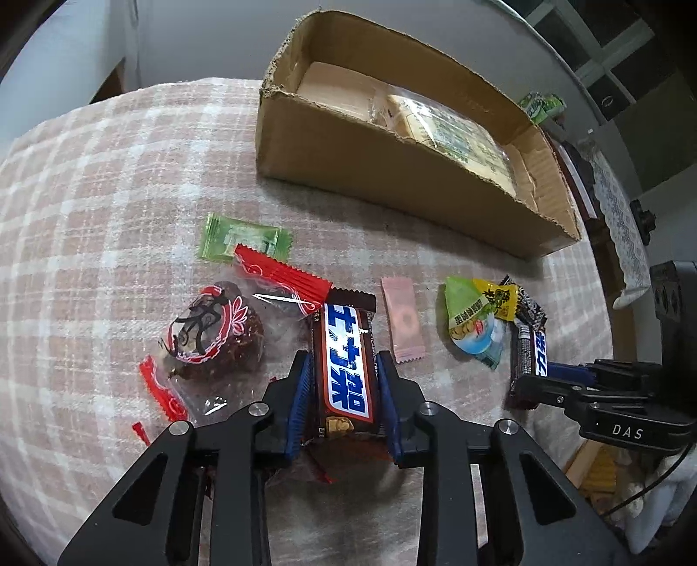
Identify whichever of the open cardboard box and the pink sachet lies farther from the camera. pink sachet
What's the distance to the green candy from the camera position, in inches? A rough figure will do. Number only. 5
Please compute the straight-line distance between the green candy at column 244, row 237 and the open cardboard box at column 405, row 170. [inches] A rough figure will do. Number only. 3
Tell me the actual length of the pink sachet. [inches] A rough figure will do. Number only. 2
